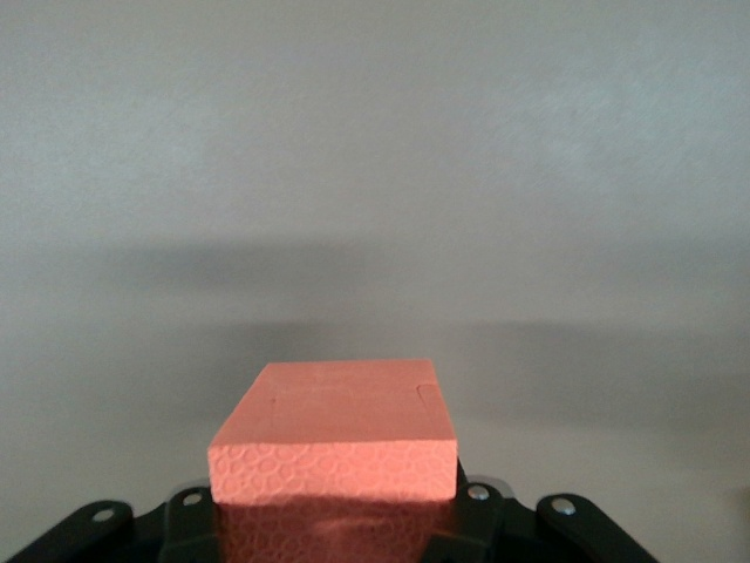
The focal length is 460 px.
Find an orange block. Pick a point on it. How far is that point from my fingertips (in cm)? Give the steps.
Where the fingertips would meet: at (347, 448), depth ~ 16.4 cm
Orange block: at (332, 460), depth ~ 10.6 cm
Forward = object depth - fingertip depth = 10.6 - 16.4 = -5.8 cm
Right of the fingertips ~ 0.0 cm
Down from the fingertips ~ -1.8 cm
Total distance = sqrt(forward**2 + right**2 + down**2) = sqrt((-5.8)**2 + 0.0**2 + (-1.8)**2) = 6.1 cm
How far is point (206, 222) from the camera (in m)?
0.294
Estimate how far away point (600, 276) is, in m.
0.277
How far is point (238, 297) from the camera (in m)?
0.302
